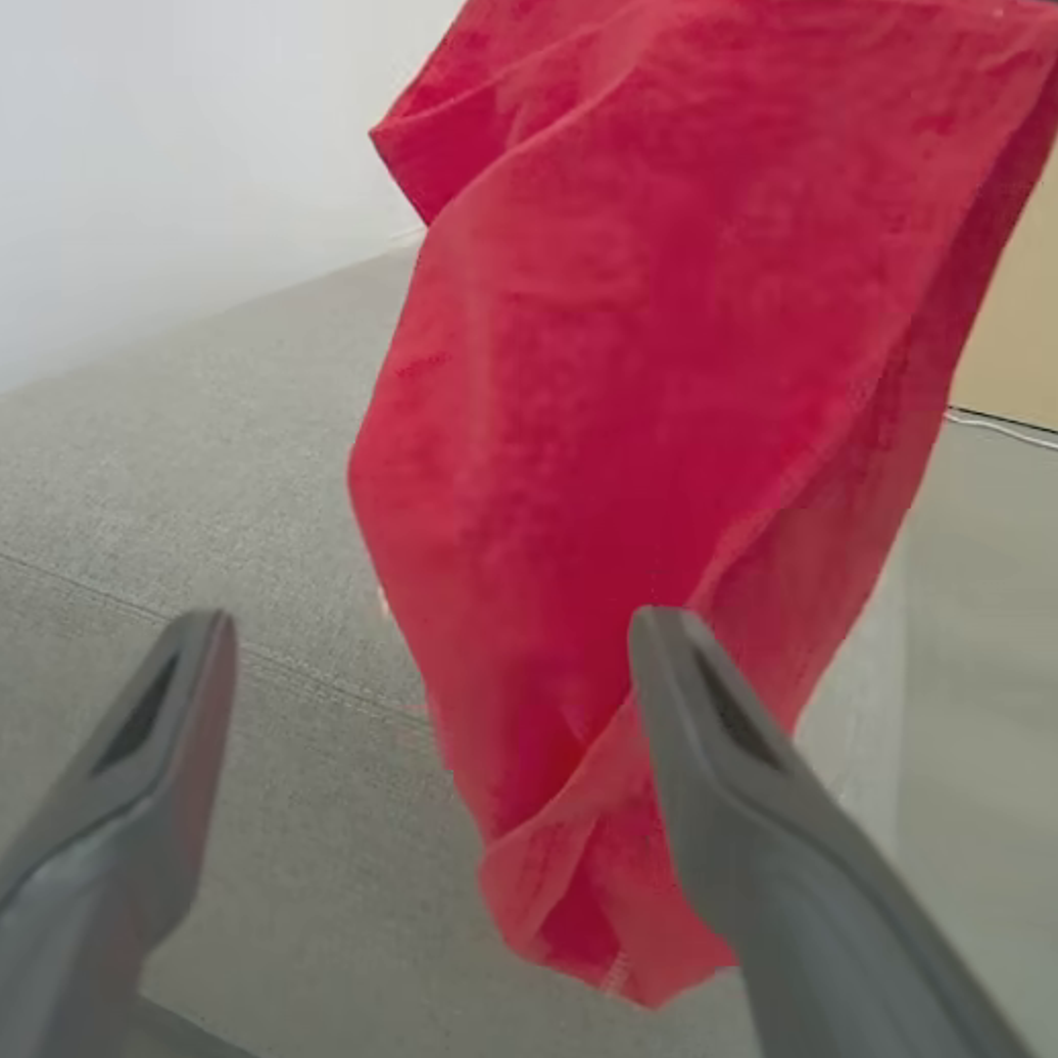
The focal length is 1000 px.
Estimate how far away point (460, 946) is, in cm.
40.2
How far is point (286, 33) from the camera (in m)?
1.04
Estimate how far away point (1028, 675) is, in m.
1.09
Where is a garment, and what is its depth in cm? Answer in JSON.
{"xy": [711, 139], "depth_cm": 17.4}
